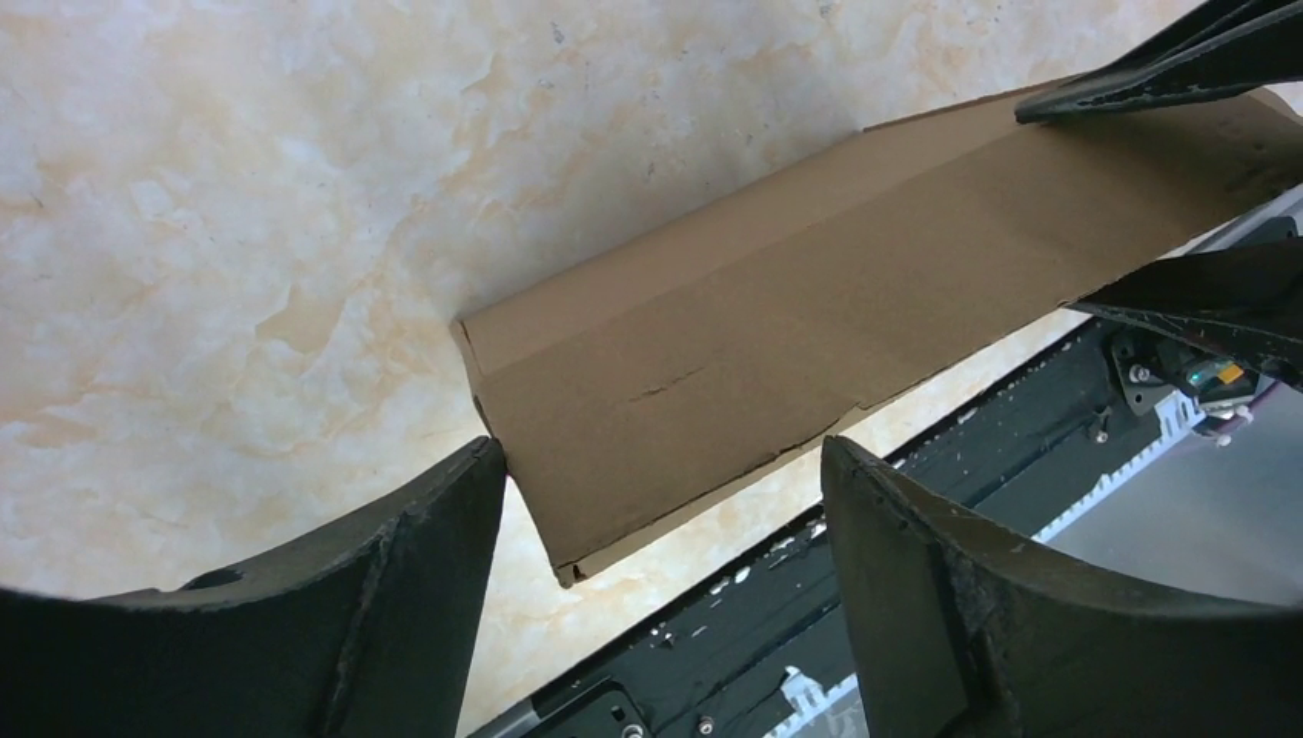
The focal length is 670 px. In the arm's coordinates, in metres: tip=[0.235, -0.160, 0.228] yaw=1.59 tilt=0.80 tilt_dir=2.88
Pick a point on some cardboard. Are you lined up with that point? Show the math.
Cardboard: pixel (672, 368)
Where the gripper would land if lowered vertically: (662, 455)
Offset right in the image ~ 0.007 m
Offset up in the image ~ 0.018 m
Image right, in the arm's axes = (cos(yaw), sin(yaw)) = (cos(1.59), sin(1.59)) = (-0.019, 1.000)
Image up, in the arm's axes = (-sin(yaw), cos(yaw)) = (-1.000, -0.019)
Move = offset right * image right + offset up * image up = 0.007 * (-0.019, 1.000) + 0.018 * (-1.000, -0.019) = (-0.018, 0.007) m
Goal = tip + move = (0.235, -0.160) + (-0.018, 0.007) = (0.217, -0.153) m
Distance to move = sqrt((-0.018)**2 + 0.007**2) = 0.019 m
Lined up (within 0.02 m)? 0.019 < 0.02, so yes
